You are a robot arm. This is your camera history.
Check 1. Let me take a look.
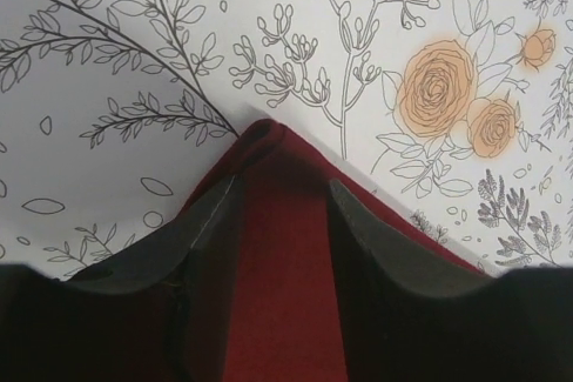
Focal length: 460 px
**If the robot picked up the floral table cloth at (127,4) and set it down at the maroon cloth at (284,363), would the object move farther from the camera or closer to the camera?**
farther

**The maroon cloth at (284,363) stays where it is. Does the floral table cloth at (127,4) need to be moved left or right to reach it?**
right

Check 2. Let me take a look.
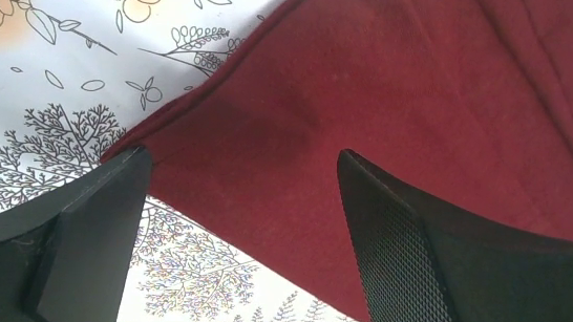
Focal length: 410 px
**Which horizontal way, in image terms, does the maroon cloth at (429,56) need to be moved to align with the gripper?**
left

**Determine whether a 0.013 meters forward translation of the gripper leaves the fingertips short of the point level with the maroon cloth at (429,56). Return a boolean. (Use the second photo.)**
true

